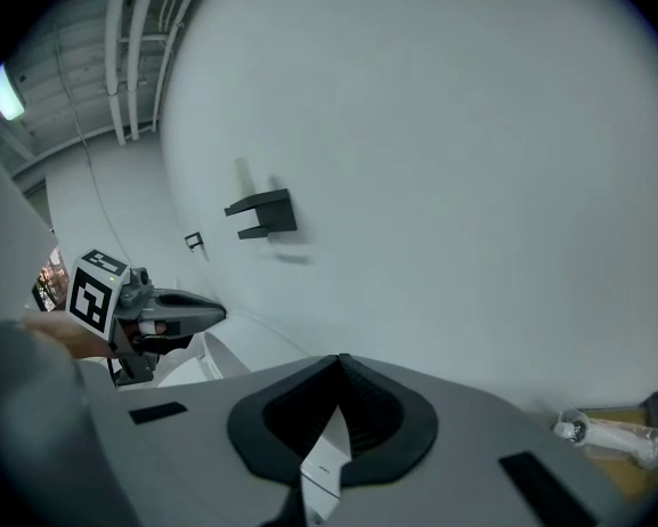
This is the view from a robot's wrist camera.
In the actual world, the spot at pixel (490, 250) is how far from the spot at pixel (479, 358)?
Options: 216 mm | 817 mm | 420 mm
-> 216 mm
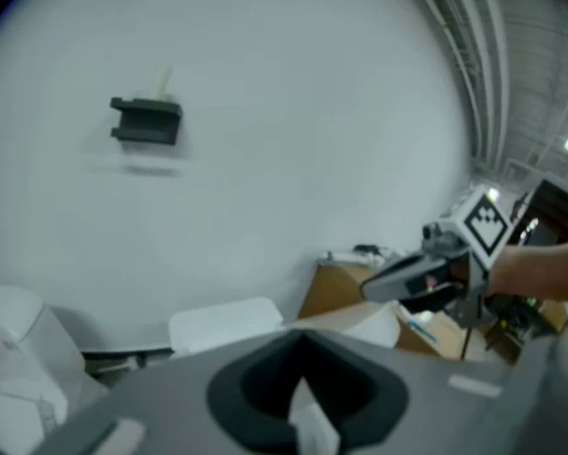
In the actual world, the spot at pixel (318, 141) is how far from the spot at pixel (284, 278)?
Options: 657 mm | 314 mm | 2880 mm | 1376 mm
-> 657 mm
